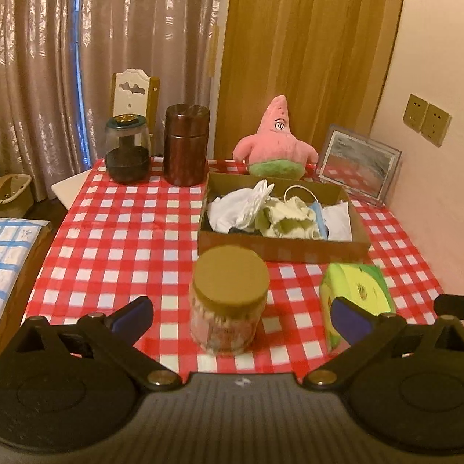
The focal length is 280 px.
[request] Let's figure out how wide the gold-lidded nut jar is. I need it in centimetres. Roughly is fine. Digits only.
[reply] 9
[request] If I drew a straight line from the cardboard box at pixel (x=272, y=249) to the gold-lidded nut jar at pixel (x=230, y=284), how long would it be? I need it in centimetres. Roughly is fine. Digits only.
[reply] 19
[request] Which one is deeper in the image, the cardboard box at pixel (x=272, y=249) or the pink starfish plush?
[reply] pink starfish plush
